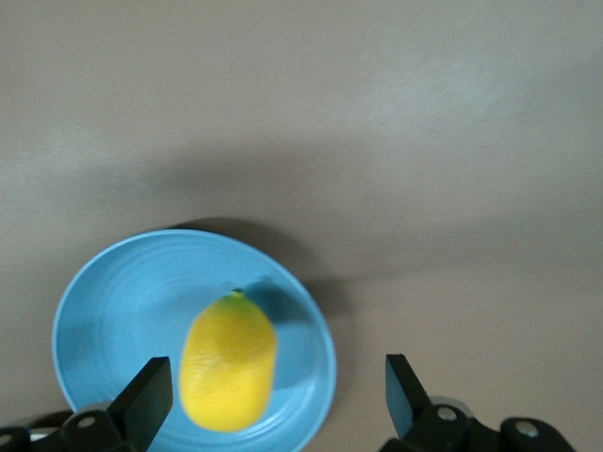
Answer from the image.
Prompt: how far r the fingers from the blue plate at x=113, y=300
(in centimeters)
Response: 15.9 centimetres in a straight line.

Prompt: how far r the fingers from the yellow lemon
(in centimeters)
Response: 6.0 centimetres in a straight line.

